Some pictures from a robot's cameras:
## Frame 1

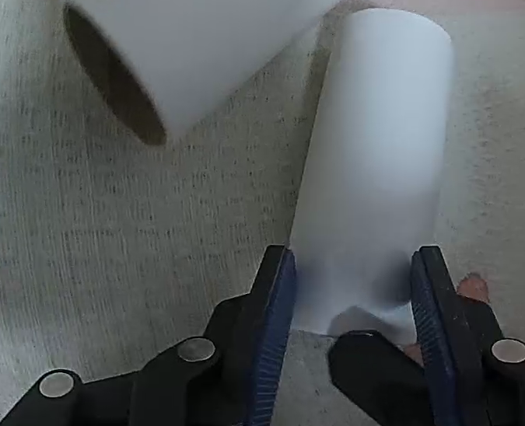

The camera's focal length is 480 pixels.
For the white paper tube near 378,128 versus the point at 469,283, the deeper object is the point at 469,283.
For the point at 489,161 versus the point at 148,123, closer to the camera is the point at 148,123.
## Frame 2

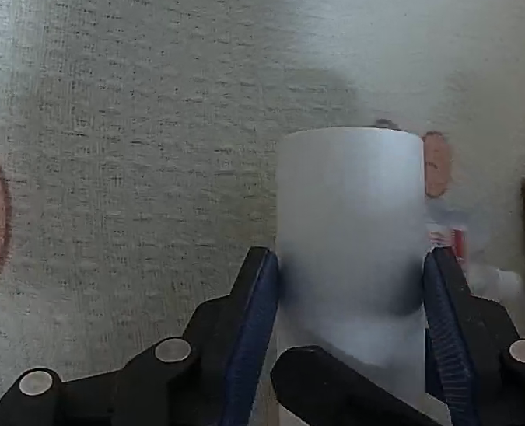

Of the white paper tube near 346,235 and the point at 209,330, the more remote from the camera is the white paper tube near 346,235.
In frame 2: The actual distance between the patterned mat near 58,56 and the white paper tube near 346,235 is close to 4.0 in.
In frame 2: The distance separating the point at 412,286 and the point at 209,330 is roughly 2.2 in.
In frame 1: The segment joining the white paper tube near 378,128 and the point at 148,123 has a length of 2.6 in.
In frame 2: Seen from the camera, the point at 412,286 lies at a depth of 4.7 in.
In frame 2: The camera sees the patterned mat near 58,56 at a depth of 5.3 in.
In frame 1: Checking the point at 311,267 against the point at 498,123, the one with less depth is the point at 311,267.
